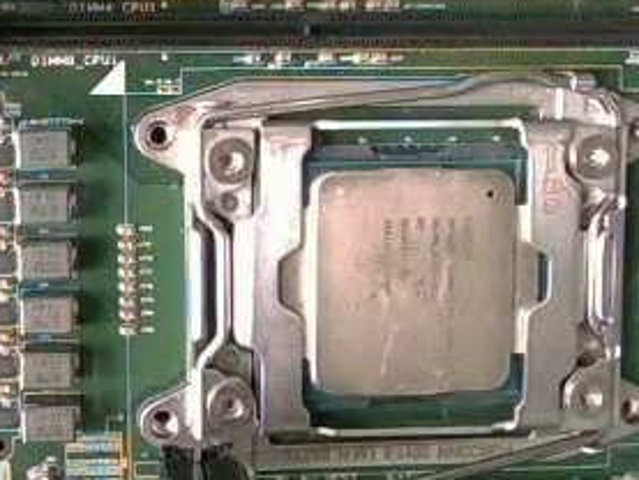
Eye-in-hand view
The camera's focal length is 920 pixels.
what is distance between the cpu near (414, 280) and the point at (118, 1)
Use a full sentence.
A straight line from the cpu near (414, 280) to the point at (118, 1) would be 77 mm long.
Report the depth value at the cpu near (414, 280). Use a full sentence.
From the lens, the cpu near (414, 280) is about 179 mm away.
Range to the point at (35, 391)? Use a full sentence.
In camera coordinates, the point at (35, 391) has a depth of 172 mm.
